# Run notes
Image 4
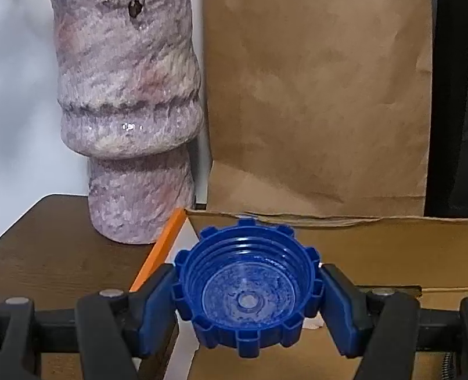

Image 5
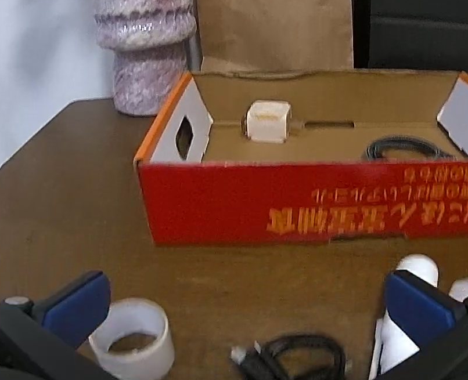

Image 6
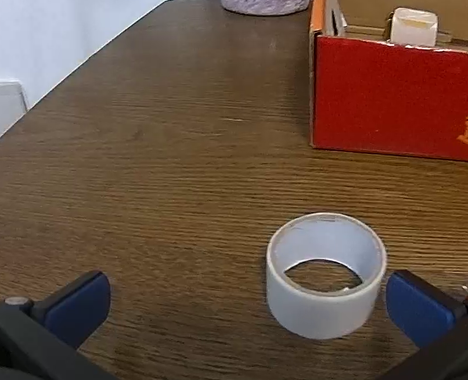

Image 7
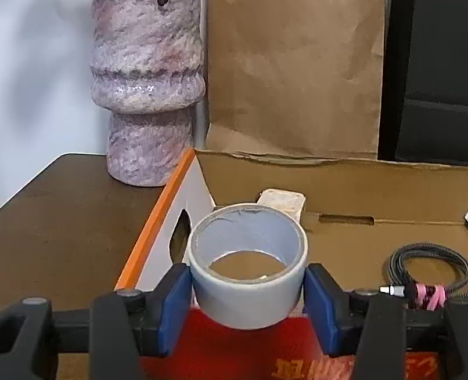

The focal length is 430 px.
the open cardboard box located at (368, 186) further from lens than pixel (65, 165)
No
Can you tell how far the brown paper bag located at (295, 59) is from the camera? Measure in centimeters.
Around 46.1 centimetres
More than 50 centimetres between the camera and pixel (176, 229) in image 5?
No
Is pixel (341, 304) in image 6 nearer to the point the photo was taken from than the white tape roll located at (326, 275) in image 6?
Yes
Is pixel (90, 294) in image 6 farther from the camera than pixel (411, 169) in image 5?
No
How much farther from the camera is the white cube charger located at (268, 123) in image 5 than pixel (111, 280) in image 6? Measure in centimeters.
27.3 centimetres
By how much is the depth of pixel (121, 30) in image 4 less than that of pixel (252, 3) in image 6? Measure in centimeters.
15.3 centimetres
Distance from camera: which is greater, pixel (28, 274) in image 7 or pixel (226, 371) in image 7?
Pixel (28, 274) in image 7
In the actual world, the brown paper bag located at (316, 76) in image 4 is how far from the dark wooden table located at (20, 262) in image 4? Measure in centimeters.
Around 31.8 centimetres
